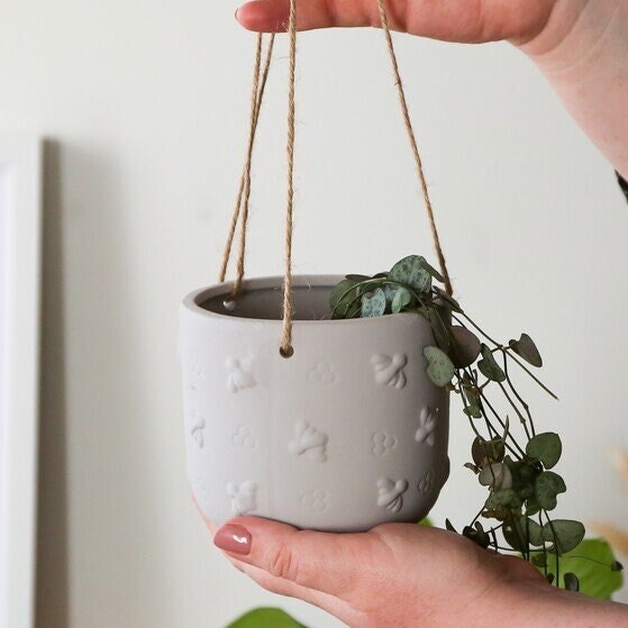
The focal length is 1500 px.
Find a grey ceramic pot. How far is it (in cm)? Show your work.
Location: (310, 411)
Opposite edges: (180, 346), (445, 479)
Size in pixels = √((445 − 180)² + (479 − 346)²) = 297 px
Real size ≈ 12.0 cm
Depth = focal length × real size ÷ size in pixels = 1500 × 12.0 ÷ 297 = 60.6 cm
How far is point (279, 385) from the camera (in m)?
0.599
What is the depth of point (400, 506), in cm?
62.5
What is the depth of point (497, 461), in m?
0.643
